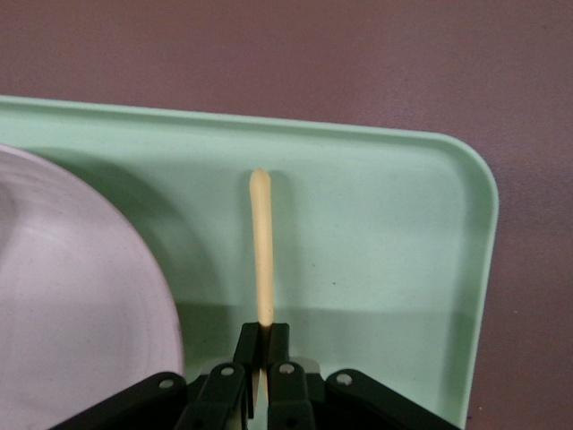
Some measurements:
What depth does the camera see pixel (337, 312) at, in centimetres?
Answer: Roughly 17.8cm.
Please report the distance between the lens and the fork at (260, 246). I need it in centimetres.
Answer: The depth is 15.7cm.
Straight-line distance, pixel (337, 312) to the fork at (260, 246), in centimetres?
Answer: Looks like 5.6cm.
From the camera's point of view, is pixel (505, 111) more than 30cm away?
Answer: no
